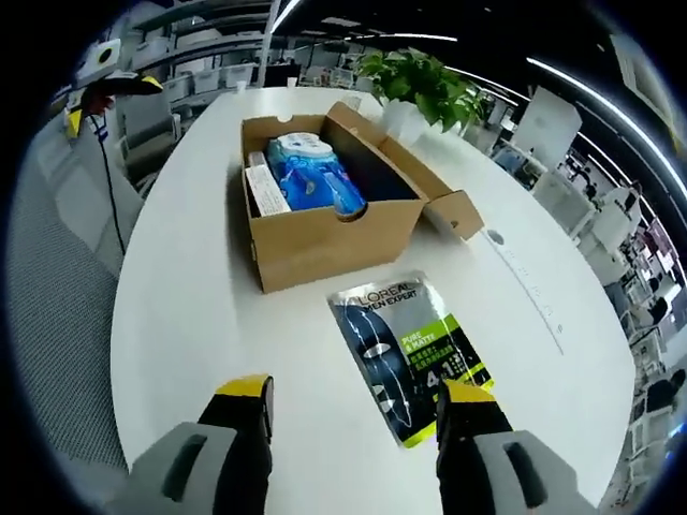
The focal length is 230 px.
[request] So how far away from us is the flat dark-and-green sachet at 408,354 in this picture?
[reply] 7.8 inches
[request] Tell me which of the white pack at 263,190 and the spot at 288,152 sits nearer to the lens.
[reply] the white pack at 263,190
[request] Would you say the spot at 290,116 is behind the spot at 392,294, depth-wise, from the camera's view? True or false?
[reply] true
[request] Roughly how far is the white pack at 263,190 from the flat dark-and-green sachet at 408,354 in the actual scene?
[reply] 8.3 inches
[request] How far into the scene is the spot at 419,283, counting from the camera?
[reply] 10.0 inches
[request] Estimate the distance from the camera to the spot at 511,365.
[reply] 8.3 inches
